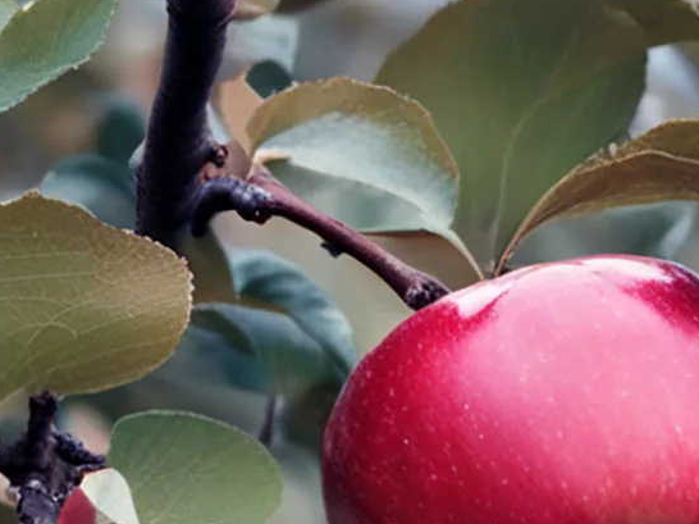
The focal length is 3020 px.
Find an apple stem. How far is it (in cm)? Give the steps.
Location: (319, 223)
Endpoints: (204, 183), (447, 295)
Apparent size = √((447 − 204)² + (295 − 183)²) = 268 px
Actual size ≈ 4.2 cm
Depth = focal length × actual size ÷ apparent size = 3020 × 4.2 ÷ 268 = 47.3 cm
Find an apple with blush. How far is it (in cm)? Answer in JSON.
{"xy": [565, 499], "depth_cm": 46.3}
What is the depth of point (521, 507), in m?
0.464
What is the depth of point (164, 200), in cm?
47.8
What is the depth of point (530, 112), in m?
0.518
